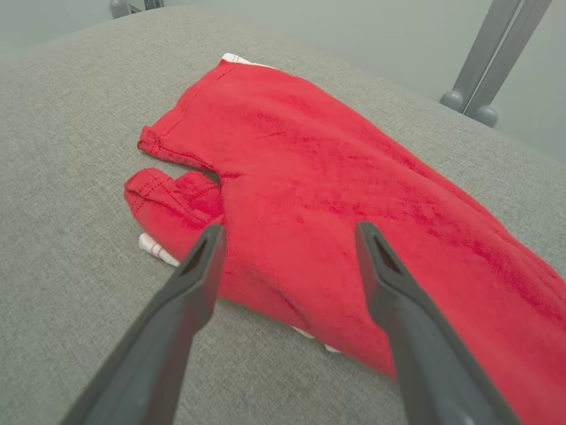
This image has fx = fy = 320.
Please determine whether the spot at <22, 253> is closer to the camera than the spot at <74, 389>.
A. No
B. Yes
A. No
Say how far the garment at <318, 154> is from the spot at <1, 241>.
A. 0.42 metres
B. 0.23 metres
C. 0.07 metres
D. 0.13 metres
B. 0.23 metres
Under 0.4 metres from the camera, the spot at <494, 83>?
A. No
B. Yes
A. No
Could you check which is nearer to the camera, the garment at <318, 154> or the spot at <146, 66>?
A. the garment at <318, 154>
B. the spot at <146, 66>
A. the garment at <318, 154>
Please tell me the depth of the spot at <353, 178> as seen from the camera.
A. 0.36 metres
B. 0.11 metres
C. 0.64 metres
D. 0.20 metres
D. 0.20 metres
Determine the distance from the spot at <428, 317> to the spot at <146, 66>.
A. 0.27 metres
B. 0.19 metres
C. 0.38 metres
D. 0.54 metres
C. 0.38 metres
